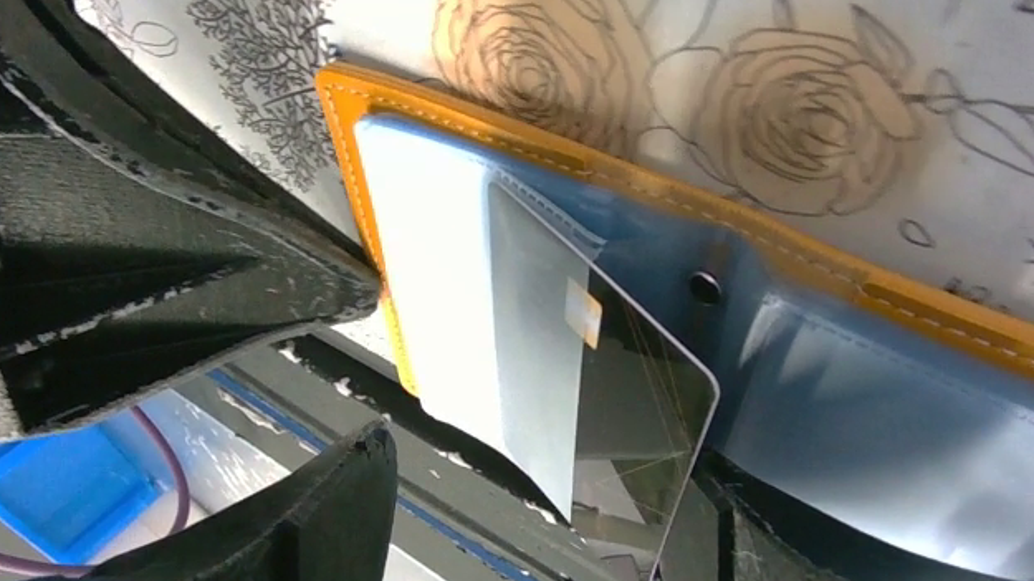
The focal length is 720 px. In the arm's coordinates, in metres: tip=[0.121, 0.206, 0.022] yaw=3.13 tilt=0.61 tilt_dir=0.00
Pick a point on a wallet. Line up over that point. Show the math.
Wallet: at (1006, 449)
Going straight down, the gripper lands at: (533, 415)
Gap right in the picture ≈ 0.071 m
Gap up in the picture ≈ 0.047 m, ignoring height (the point only appears below the landing spot because of the viewpoint)
Picture right, in the arm's axes = (cos(yaw), sin(yaw)) = (cos(3.13), sin(3.13)) = (-1.000, 0.012)
Picture up, in the arm's axes = (-sin(yaw), cos(yaw)) = (-0.012, -1.000)
Move = gap right * picture right + gap up * picture up = 0.071 * (-1.000, 0.012) + 0.047 * (-0.012, -1.000) = (-0.072, -0.046) m
New position = tip + move = (0.121, 0.206) + (-0.072, -0.046) = (0.049, 0.160) m
Distance to move = sqrt((-0.072)^2 + (-0.046)^2) = 0.085 m
Lined up before the move (within 0.02 m)? 0.085 >= 0.02, so no
